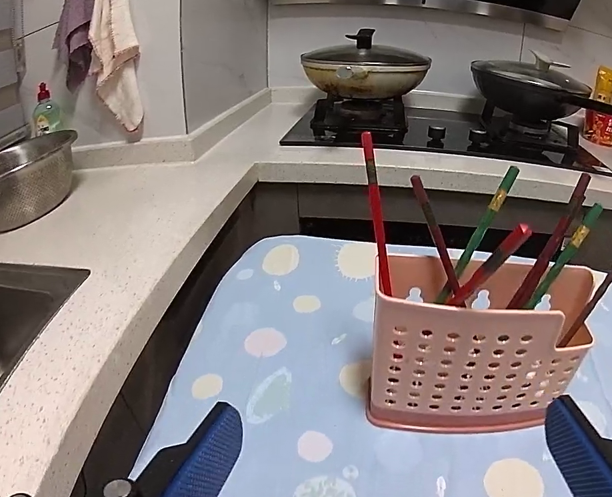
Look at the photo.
Operator: Tell me how far it is between pixel <487, 107> and pixel <453, 232>. Report lengths in inches.
Robot: 19.0 inches
Operator: Please tell me the depth of pixel <139, 84> as seen from the camera. Report lengths in inches.
Robot: 29.0 inches
Operator: Which is nearest the camera out of pixel <453, 232> and pixel <605, 404>?
Robot: pixel <605, 404>
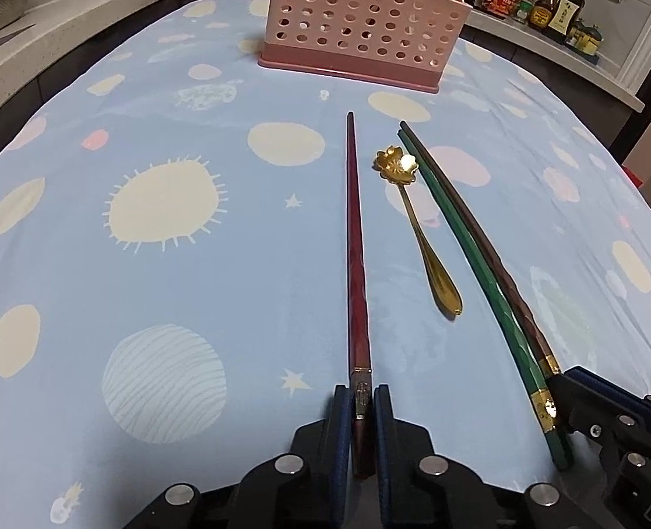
Operator: Tell me how far it is between pixel <338, 306> and pixel <147, 215>. Report lengths in inches.
Robot: 4.2 inches
Operator: Please tell me the depth of pixel <57, 316> as seen from the camera. Report lengths in inches.
Robot: 4.9 inches
Operator: Which is nearest the camera out of pixel <338, 306> and pixel <70, 409>?
Robot: pixel <70, 409>
